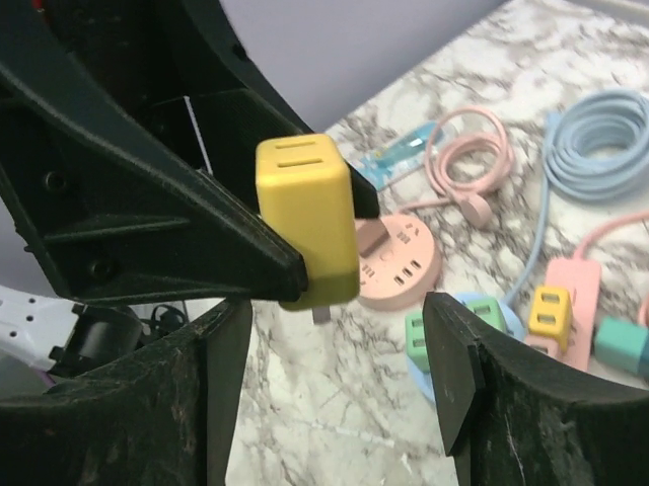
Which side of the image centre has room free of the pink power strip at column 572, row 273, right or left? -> Left
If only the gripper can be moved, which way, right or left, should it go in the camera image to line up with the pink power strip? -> Right
